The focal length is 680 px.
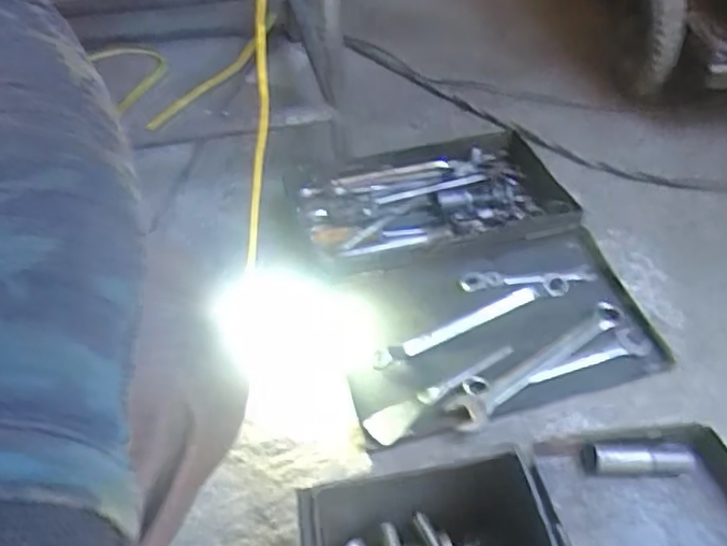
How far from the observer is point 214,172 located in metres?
0.932

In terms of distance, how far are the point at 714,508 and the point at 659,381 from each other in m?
0.211

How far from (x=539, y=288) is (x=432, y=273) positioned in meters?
0.120

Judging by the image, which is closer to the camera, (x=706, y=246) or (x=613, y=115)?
(x=706, y=246)

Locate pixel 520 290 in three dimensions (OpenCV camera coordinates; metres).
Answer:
(0.174, 0.020, 0.758)

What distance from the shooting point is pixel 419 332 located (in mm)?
733

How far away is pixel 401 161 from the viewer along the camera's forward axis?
89.1cm

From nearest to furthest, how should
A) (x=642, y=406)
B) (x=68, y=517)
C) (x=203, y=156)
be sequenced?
(x=68, y=517)
(x=642, y=406)
(x=203, y=156)

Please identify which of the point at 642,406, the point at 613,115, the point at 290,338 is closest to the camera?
the point at 642,406

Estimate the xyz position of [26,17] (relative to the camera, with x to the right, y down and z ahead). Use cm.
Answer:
(-11.7, -8.9, 23.8)

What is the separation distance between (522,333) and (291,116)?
16.52 inches

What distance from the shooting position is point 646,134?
1004 mm

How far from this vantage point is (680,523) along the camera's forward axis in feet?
1.585

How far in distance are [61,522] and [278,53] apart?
3.929 feet

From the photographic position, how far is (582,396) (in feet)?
2.223

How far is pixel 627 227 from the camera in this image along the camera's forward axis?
0.856 meters

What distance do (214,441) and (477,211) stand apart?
0.607 meters

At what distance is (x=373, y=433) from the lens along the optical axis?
65.7 centimetres

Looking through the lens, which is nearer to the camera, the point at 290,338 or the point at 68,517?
the point at 68,517

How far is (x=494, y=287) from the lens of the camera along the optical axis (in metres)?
0.767

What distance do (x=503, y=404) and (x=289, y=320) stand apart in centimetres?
24.7

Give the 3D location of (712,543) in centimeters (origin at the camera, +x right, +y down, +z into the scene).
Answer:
(24.4, 18.8, 47.6)

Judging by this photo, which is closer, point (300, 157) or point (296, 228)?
point (296, 228)
